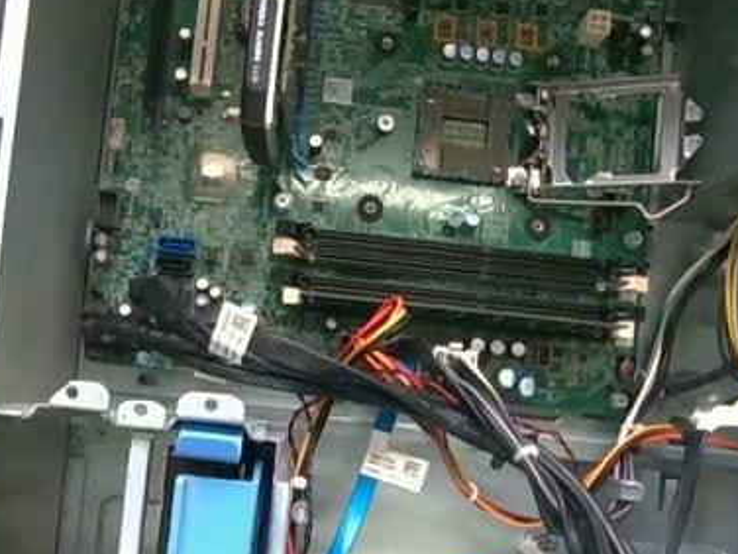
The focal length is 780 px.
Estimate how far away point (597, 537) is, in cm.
26.0
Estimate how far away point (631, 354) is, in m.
0.34
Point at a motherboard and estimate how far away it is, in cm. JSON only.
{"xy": [340, 138], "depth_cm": 34.6}
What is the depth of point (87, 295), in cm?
33.9
